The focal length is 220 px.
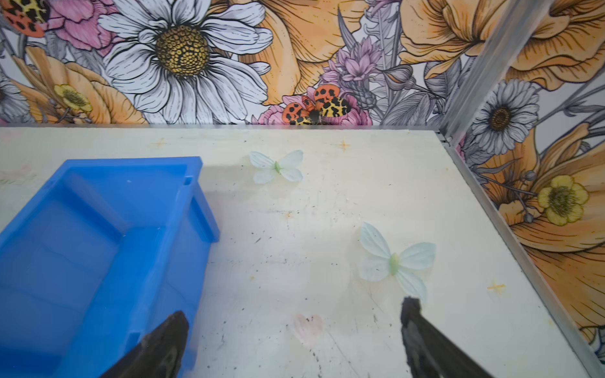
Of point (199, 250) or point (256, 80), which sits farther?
point (256, 80)

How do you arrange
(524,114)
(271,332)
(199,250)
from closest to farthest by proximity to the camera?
(271,332)
(199,250)
(524,114)

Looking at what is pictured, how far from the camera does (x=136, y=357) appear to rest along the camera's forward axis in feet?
0.21

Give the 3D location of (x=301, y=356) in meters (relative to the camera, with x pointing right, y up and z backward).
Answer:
(-0.002, -0.166, -0.223)

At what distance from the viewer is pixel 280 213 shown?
337mm

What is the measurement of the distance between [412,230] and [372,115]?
28.7 cm

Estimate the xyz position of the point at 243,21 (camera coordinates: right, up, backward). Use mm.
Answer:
(-102, 268, -377)

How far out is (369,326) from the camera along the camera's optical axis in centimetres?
24.3

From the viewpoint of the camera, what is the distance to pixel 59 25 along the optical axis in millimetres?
370

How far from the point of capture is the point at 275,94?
46.9 centimetres

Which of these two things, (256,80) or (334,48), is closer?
(334,48)

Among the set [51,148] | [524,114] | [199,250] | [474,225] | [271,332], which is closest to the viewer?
[271,332]

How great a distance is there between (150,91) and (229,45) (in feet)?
0.67

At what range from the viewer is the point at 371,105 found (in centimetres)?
49.5

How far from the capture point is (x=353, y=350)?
22.8cm

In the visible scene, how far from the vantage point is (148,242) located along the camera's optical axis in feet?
0.96

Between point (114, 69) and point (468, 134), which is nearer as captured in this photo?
point (114, 69)

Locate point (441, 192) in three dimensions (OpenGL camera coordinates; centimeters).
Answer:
(23.4, -0.6, -37.7)

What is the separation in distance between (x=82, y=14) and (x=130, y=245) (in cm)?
38.0

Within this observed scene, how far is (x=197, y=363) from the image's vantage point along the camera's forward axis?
0.21 metres

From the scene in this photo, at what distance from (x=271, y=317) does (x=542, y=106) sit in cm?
49.0

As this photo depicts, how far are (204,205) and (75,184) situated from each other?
0.14 metres

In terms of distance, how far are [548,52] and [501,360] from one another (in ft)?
1.34
